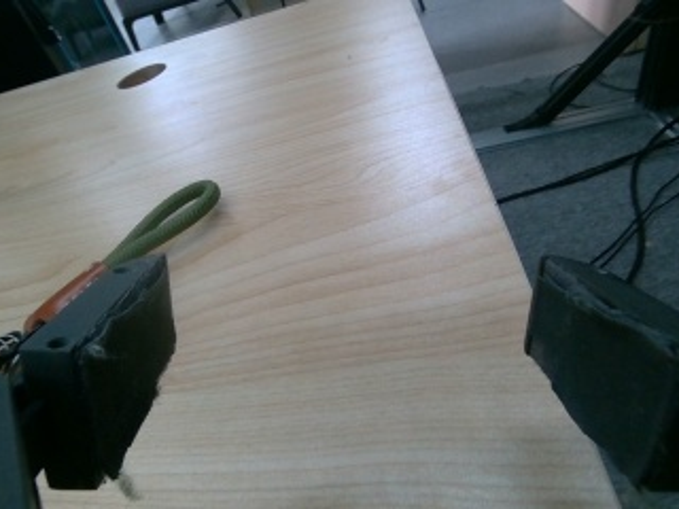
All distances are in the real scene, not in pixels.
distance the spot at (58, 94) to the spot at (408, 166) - 0.410 meters
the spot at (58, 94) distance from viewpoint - 0.447 meters
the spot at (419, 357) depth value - 0.141 meters
